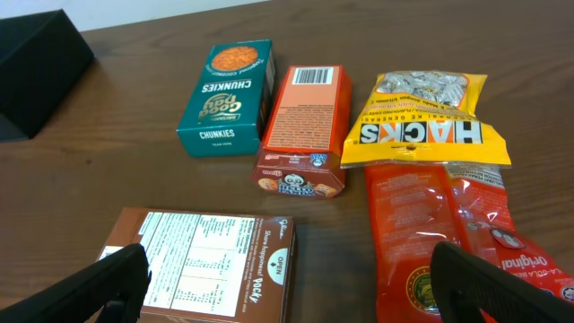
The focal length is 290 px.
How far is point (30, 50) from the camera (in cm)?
37.5
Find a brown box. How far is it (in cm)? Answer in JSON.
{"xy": [298, 170], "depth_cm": 23.2}
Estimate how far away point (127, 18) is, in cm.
56.9
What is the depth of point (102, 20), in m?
0.572
